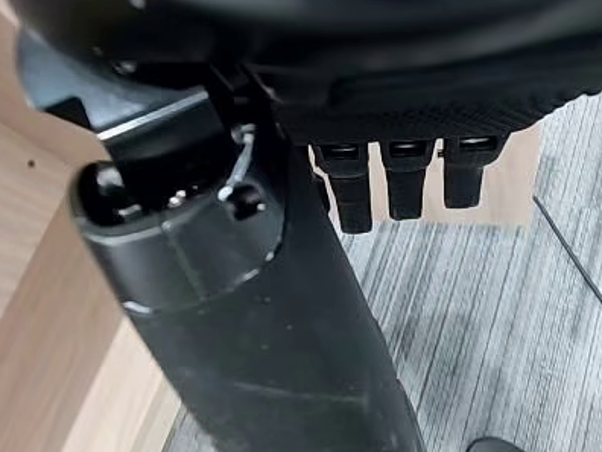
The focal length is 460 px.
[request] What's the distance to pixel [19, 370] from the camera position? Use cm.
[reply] Estimated at 68.0 centimetres.
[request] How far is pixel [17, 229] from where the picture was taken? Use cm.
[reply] Depth: 70.6 centimetres.
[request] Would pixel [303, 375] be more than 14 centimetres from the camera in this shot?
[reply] No
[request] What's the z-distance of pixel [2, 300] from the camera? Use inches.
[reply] I'd say 28.1 inches.
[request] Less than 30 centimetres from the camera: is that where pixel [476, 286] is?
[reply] No
